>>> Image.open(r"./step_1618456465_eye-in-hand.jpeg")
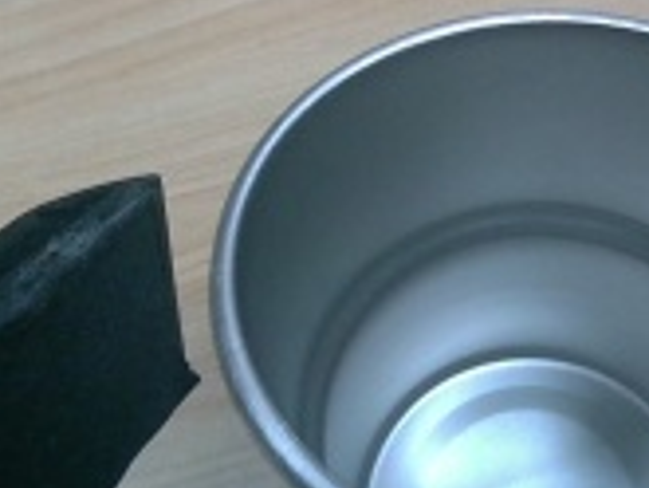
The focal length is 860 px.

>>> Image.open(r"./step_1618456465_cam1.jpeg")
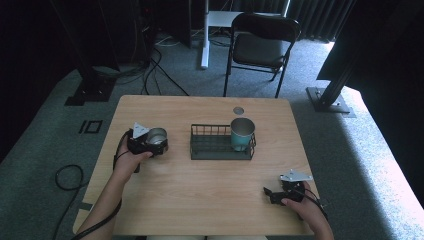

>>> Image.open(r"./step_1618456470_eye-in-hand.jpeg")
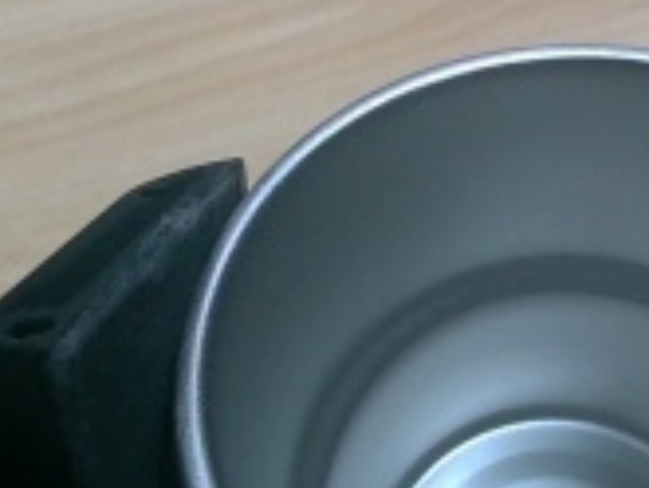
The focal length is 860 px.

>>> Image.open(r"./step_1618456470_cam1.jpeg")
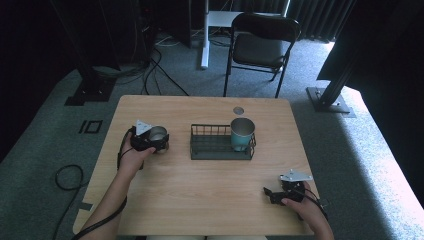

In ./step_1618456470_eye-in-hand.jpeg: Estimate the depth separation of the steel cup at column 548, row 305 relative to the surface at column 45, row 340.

approximately 3.8 cm

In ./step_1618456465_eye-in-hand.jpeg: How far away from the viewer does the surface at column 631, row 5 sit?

approximately 24.0 cm

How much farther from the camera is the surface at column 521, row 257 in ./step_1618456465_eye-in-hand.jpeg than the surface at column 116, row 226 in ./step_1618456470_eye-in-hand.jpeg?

5.7 cm

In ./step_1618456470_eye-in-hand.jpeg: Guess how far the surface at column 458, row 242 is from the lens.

approximately 10.0 cm

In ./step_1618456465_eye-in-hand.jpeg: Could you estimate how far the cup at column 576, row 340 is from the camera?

approximately 15.3 cm

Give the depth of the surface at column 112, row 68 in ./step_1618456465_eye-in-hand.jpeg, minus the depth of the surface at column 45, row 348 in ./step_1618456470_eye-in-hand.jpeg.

17.8 cm

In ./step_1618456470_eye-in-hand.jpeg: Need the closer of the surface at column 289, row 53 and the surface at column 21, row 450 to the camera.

the surface at column 21, row 450

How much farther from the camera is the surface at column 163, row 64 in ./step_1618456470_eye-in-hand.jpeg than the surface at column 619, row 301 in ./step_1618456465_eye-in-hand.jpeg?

11.0 cm

